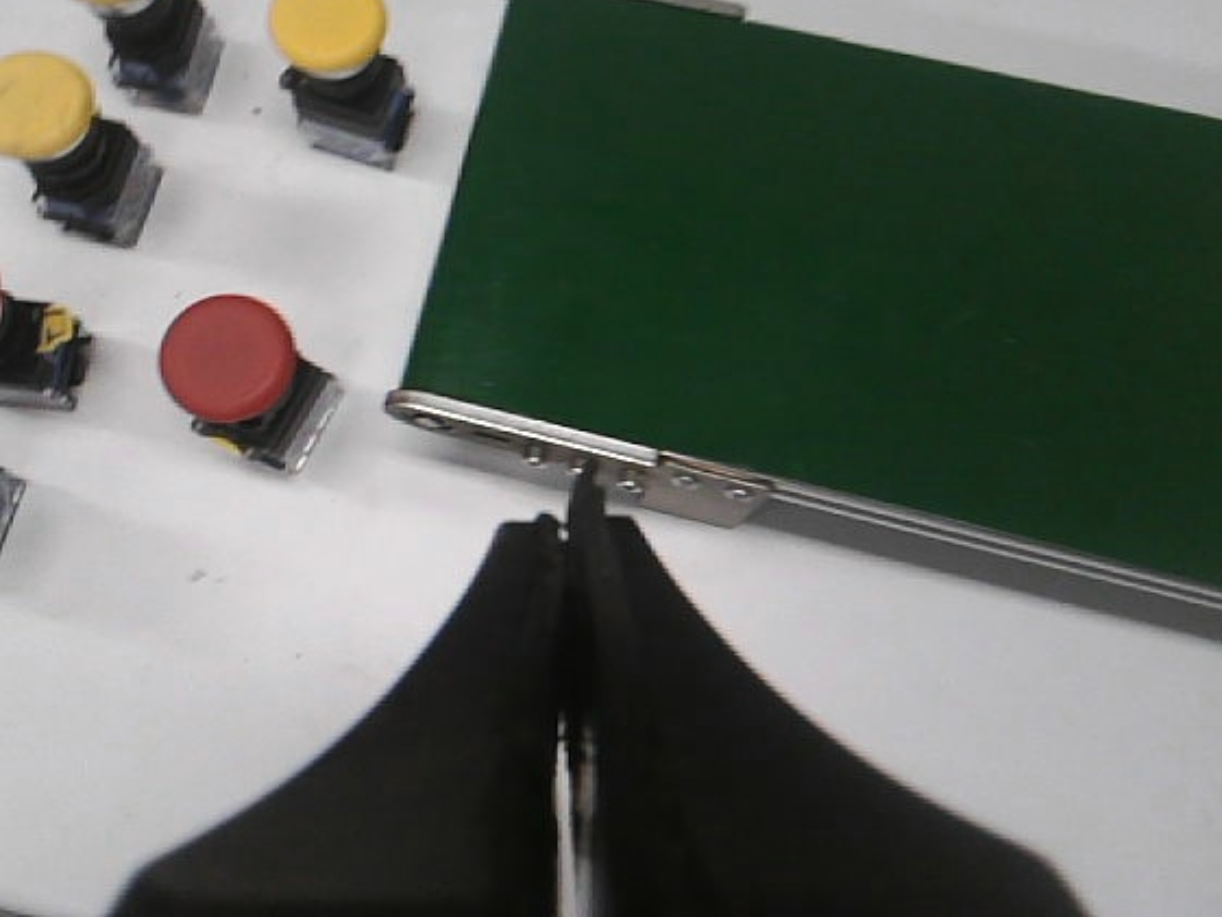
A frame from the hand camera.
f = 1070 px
Q1. State which way the red-capped button at [231, 349] must move sideways for it to be horizontally centred in the photo.
A1. Right.

Q2. If the red-capped button at [231, 349] were picked up and set down at the yellow button at [31, 109], which way would it have moved across the image: left or right?
A2. Left.

Q3. To be placed on the yellow button at [31, 109], does the red-capped button at [231, 349] have to go down or up in the frame?
A3. Up.

Q4. Is the red-capped button at [231, 349] narrow enough to fit between gripper fingers that open to 2 centimeters? Answer yes or no.
A4. No.

